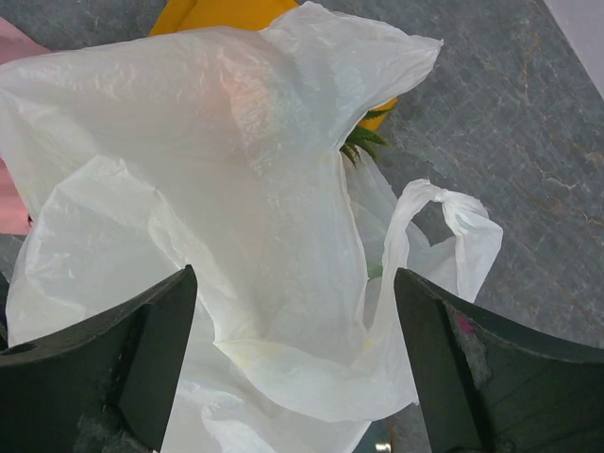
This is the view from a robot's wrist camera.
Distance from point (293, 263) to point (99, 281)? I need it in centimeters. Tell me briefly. ~13.0 centimeters
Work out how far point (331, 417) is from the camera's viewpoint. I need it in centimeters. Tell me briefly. Roughly 20.7 centimeters from the viewpoint.
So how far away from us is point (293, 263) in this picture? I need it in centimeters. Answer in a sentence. It's 28.0 centimeters away.
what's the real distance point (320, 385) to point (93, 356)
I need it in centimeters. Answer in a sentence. That's roughly 15.8 centimeters.
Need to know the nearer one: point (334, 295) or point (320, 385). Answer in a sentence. Point (320, 385) is nearer.
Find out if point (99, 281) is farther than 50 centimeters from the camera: No
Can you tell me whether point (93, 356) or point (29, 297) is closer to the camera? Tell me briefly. Point (93, 356), by the look of it.
